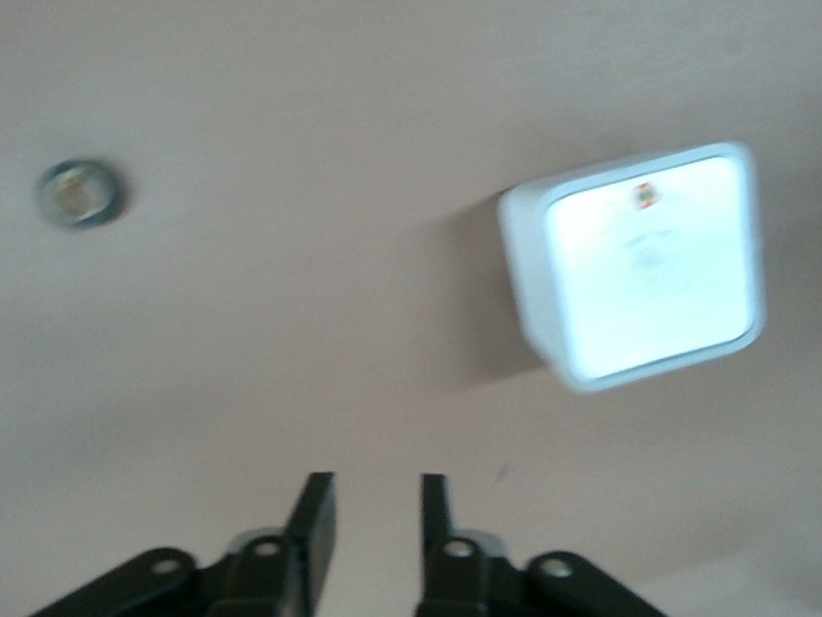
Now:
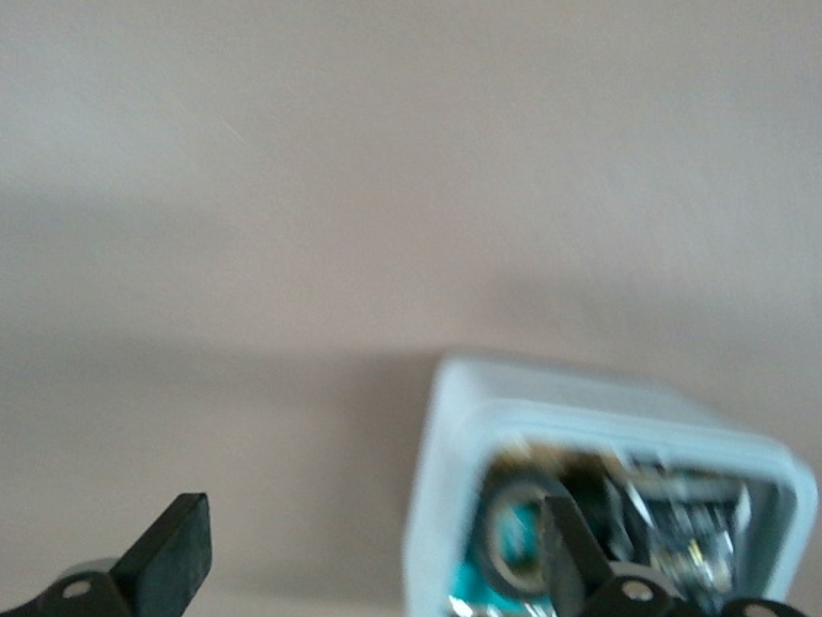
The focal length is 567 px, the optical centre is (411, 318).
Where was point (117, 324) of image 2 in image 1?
[276, 271]
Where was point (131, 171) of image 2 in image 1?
[245, 168]
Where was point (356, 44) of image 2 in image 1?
[349, 19]
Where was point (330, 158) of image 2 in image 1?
[364, 103]
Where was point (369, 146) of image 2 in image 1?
[385, 83]
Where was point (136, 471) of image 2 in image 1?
[327, 362]
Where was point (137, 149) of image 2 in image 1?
[242, 152]
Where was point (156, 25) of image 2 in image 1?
[221, 66]
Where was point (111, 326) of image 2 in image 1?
[273, 274]
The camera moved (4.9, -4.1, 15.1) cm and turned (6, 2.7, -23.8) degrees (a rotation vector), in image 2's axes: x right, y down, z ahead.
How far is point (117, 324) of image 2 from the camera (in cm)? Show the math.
Match in image 1: (276, 271)
Lens distortion: small
Without the rotation = (276, 271) rotated by (-6, -2.7, 23.8) degrees = (268, 273)
Disparity in x = 268 - 117 = 151 px
Pixels from centre = 268 - 411 = -143 px
Depth = (focal length * move right - pixels from centre * move ahead) / disparity = (567 * 4.9 - (-143) * 15.1) / 151 = (2778.3 - (-2159.3)) / 151 = 4937.6 / 151 = 32.7 cm
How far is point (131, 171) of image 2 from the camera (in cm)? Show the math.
Match in image 1: (245, 168)
Lens distortion: small
Without the rotation = (245, 168) rotated by (-6, -2.7, 23.8) degrees = (283, 169)
Disparity in x = 283 - 131 = 152 px
Pixels from centre = 283 - 411 = -128 px
Depth = (focal length * move right - pixels from centre * move ahead) / disparity = (567 * 4.9 - (-128) * 15.1) / 152 = (2778.3 - (-1932.8)) / 152 = 4711.1 / 152 = 31.0 cm
